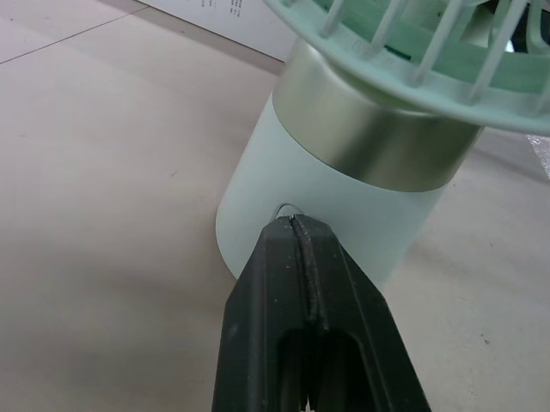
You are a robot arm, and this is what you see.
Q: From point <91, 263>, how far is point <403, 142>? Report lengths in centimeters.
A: 10.9 cm
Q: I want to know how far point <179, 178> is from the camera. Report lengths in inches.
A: 6.3 in
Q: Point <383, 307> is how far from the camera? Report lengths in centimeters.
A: 6.4 cm
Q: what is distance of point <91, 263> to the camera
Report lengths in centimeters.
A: 11.8 cm
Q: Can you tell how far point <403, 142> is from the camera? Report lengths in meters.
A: 0.087 m
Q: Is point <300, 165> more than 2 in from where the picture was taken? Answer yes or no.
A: Yes
